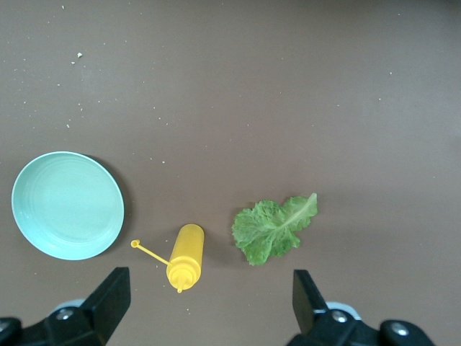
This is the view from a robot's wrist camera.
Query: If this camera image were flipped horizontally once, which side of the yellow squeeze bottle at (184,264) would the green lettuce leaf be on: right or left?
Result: left
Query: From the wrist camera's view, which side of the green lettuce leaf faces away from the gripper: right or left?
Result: right
